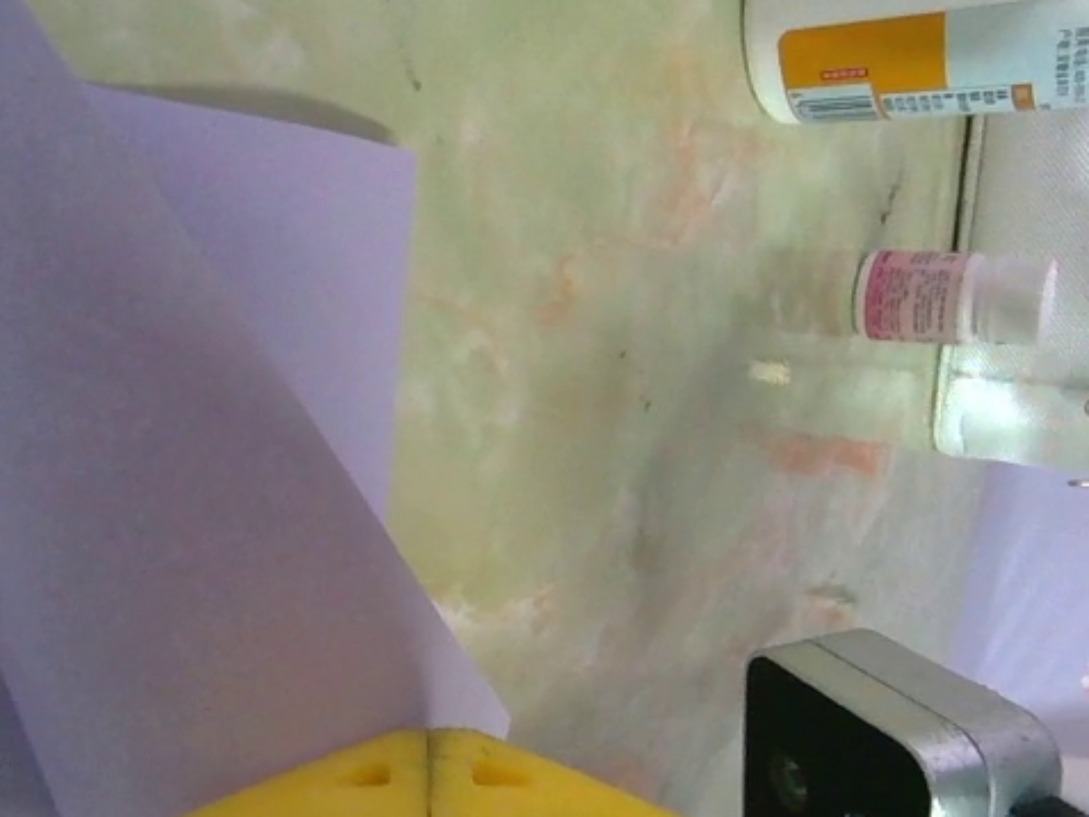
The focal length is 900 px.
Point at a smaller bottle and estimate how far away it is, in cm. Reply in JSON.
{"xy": [946, 297], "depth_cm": 26.9}
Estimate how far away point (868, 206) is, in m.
0.286
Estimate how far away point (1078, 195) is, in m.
0.360
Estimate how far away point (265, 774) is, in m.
0.079
